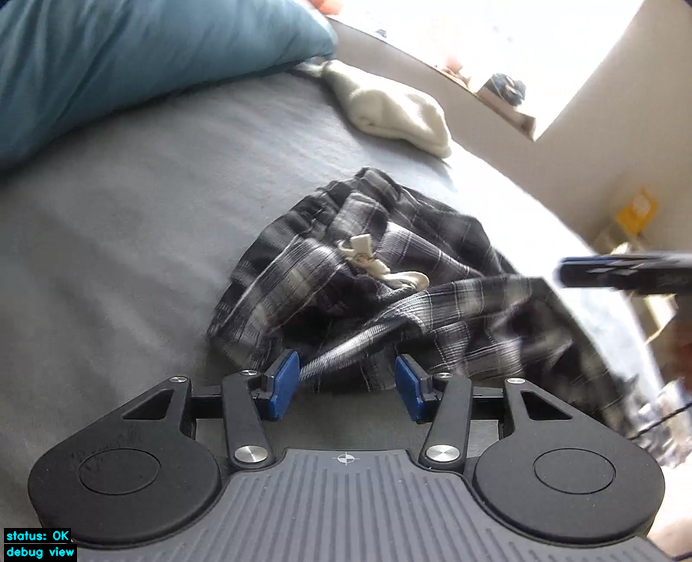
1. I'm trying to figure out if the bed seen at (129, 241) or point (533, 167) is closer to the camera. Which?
The bed seen at (129, 241)
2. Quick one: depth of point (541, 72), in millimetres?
1277 millimetres
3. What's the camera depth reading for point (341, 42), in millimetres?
1068 millimetres
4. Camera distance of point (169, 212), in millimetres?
195 millimetres
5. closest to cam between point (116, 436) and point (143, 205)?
Point (116, 436)
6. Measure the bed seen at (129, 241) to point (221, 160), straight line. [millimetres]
126 millimetres
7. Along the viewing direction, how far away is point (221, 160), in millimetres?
257 millimetres
